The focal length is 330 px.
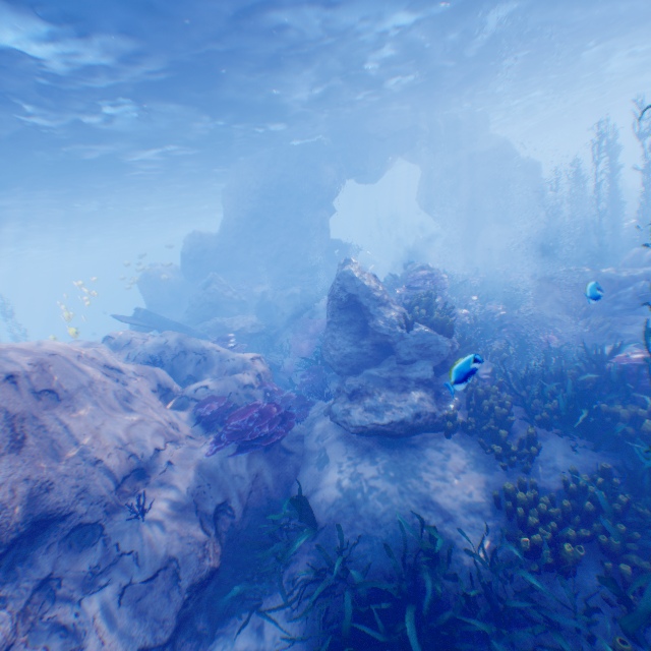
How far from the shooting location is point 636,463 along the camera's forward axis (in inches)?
230

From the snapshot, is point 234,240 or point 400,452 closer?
point 400,452

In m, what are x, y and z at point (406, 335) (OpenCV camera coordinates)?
(2.34, 0.28, 9.41)

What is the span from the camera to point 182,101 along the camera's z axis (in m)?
14.2

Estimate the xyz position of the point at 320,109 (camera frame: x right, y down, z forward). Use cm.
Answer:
(-27, -1264, 1903)

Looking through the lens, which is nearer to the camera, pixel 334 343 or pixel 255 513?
pixel 255 513

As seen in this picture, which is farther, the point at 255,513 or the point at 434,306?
the point at 434,306

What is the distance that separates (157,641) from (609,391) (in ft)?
32.4

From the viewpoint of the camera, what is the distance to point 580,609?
4559 mm

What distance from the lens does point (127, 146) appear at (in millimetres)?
17547

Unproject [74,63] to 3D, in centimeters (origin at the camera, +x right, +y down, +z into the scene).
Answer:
(-796, -832, 1034)

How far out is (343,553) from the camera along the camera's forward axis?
5906mm

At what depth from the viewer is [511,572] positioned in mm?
5137

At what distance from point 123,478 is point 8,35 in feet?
38.9

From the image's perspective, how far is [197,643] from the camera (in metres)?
5.85

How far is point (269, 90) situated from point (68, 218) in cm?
2525

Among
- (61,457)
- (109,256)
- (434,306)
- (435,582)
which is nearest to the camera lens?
(435,582)

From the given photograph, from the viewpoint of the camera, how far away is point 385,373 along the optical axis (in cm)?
921

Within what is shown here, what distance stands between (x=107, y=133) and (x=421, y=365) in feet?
58.5

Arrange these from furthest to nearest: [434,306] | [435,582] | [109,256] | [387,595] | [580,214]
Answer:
[109,256] > [580,214] > [434,306] > [387,595] > [435,582]

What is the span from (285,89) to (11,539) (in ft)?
59.6

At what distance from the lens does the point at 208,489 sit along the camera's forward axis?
698cm

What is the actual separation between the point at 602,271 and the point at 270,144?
21.0m
